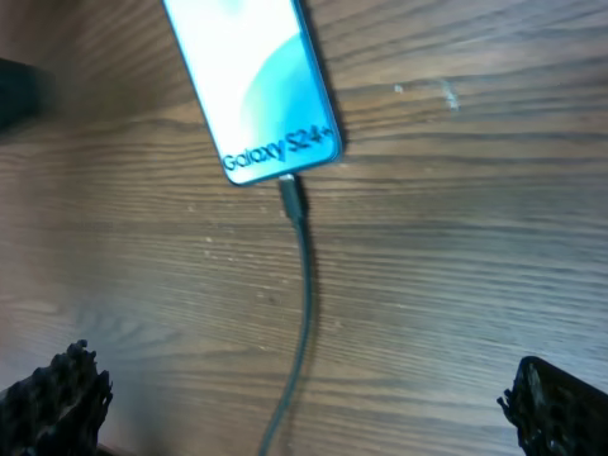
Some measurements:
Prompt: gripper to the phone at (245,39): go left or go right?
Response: Left.

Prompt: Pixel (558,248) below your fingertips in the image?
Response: No.

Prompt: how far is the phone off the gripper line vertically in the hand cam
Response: 2.8 inches up.

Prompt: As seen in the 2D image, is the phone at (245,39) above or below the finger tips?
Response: Above.

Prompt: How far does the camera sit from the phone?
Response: 7.6 inches.

